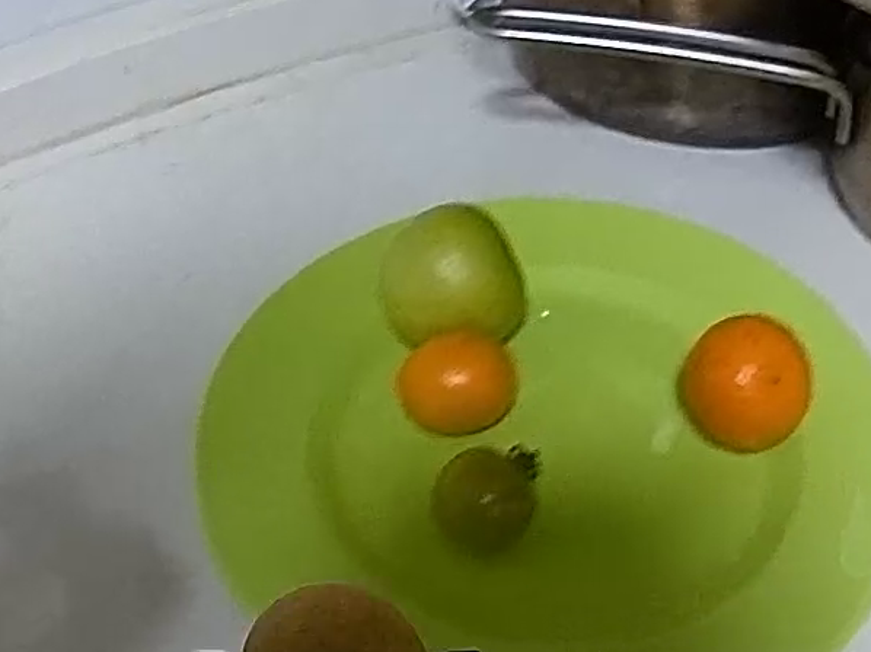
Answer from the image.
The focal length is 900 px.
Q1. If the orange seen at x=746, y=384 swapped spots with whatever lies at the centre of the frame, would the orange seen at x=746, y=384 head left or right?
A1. Left.

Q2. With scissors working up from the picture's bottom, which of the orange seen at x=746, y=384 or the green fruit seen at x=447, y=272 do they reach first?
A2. The orange.

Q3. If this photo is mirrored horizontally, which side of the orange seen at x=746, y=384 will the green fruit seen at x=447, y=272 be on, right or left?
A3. Right.

